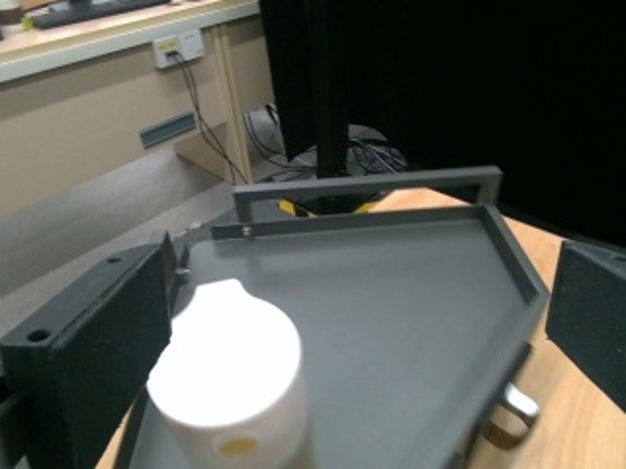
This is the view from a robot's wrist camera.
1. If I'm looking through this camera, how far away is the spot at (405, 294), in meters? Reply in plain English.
The spot at (405, 294) sits about 0.38 m away.
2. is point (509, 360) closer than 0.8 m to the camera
Yes
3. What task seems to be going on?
Picking up or placing a container on a tray
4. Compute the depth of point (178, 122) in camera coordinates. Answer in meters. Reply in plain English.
It's 1.59 m away.
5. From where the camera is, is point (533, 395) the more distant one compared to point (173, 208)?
No
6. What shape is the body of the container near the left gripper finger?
Roughly cylindrical
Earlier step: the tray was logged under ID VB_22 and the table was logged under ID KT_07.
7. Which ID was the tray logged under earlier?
The tray was logged under ID VB_22.
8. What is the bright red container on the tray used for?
The container is white, not red.
